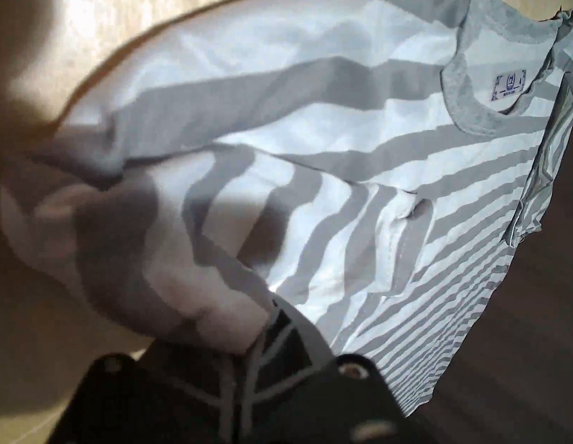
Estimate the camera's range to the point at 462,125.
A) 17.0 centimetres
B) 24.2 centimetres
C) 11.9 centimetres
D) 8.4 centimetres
A)
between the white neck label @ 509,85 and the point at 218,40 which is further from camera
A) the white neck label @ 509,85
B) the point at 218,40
A)
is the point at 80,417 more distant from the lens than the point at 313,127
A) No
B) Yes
A)
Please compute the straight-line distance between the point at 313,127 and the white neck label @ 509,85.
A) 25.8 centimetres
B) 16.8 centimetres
B)
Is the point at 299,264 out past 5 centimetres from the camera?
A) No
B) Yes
B)
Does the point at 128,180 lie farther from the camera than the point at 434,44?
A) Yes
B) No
B)
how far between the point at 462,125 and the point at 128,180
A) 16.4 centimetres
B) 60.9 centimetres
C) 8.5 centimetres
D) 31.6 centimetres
A)
